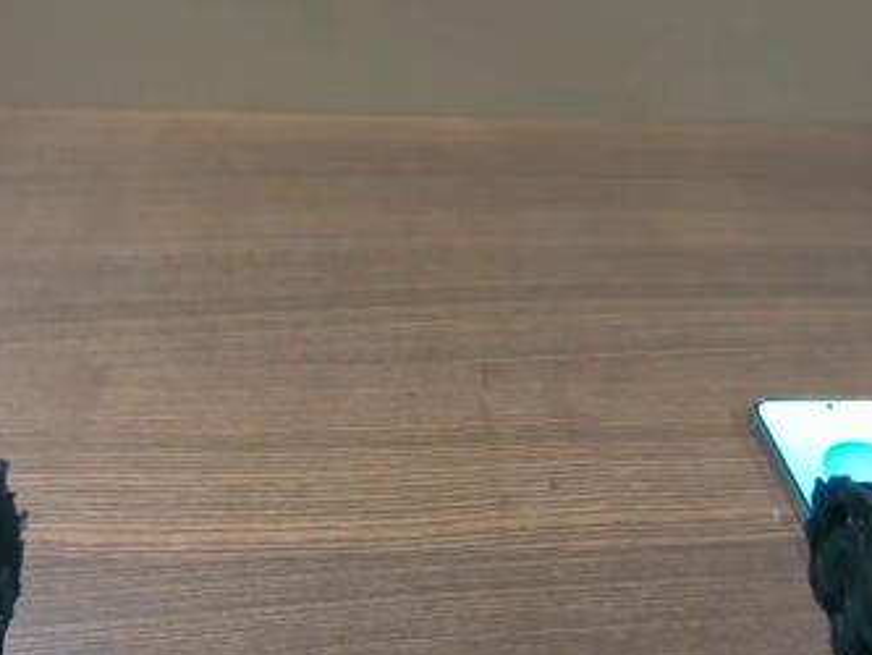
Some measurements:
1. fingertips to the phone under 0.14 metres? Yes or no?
no
